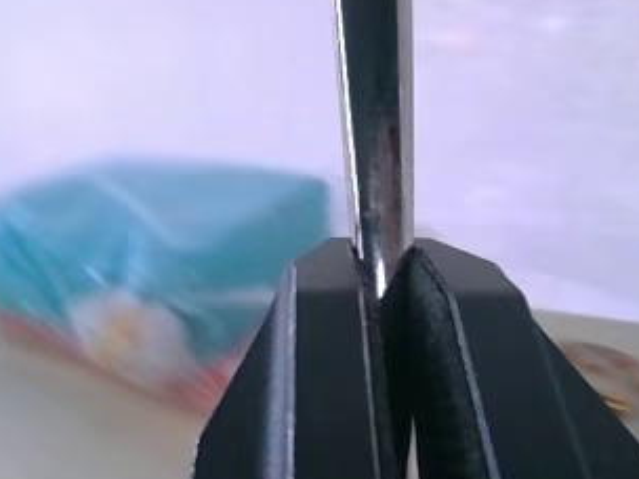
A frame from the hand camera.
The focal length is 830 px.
Question: I need to know which of the spot at pixel (x=631, y=398) and the spot at pixel (x=629, y=177) is farther from the camera.
Answer: the spot at pixel (x=629, y=177)

Question: I need to know which of the spot at pixel (x=349, y=425) and the spot at pixel (x=606, y=370) is farther from the camera.
Answer: the spot at pixel (x=606, y=370)

Question: I need to know which of the spot at pixel (x=553, y=419) and the spot at pixel (x=320, y=219) is farther from the camera.
Answer: the spot at pixel (x=320, y=219)

Question: Find the distance between the spot at pixel (x=629, y=177) and the spot at pixel (x=488, y=320).
Answer: about 60.7 cm

Question: Please report the distance between the lens and the spot at pixel (x=488, y=320).
Answer: about 7.5 cm

